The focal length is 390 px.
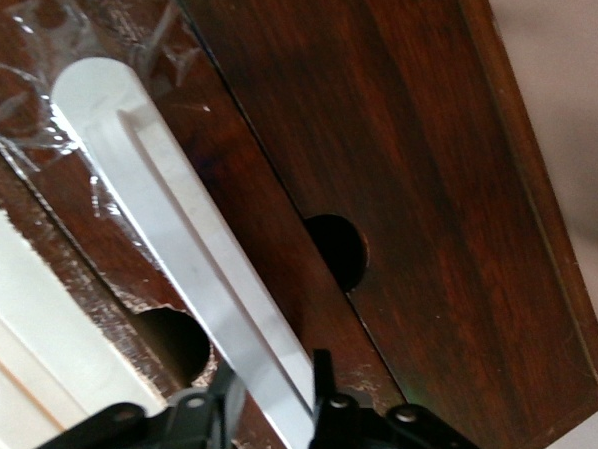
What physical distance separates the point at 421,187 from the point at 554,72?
7.3 centimetres

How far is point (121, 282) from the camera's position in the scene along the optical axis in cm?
15.9

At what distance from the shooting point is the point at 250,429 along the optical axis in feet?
0.595

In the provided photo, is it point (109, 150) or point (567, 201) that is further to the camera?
point (567, 201)

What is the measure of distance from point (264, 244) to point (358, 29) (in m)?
0.098

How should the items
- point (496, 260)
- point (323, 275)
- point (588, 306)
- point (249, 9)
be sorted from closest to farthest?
point (249, 9) → point (323, 275) → point (496, 260) → point (588, 306)

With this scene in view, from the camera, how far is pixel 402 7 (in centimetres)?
16.2

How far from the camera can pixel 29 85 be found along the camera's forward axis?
0.444 ft

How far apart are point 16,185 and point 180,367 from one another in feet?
0.326

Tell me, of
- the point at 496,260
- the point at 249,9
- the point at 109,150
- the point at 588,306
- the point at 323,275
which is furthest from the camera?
the point at 588,306

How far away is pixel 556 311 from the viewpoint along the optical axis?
0.215 meters

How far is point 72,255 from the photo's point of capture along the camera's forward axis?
152mm

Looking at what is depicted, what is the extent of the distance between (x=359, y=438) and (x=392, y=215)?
107 mm

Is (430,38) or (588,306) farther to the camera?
(588,306)

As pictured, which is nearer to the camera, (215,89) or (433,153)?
(215,89)

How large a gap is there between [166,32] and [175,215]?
70 millimetres

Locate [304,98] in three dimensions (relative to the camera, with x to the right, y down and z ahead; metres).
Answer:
(0.002, -0.052, 0.160)

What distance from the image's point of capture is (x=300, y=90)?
159 millimetres

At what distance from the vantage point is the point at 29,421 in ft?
0.548

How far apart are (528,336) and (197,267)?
0.188m

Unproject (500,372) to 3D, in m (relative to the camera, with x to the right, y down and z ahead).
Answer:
(0.113, 0.083, 0.214)

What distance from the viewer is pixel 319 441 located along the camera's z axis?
90 millimetres

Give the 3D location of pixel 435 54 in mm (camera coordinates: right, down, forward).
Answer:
(60, -75, 170)
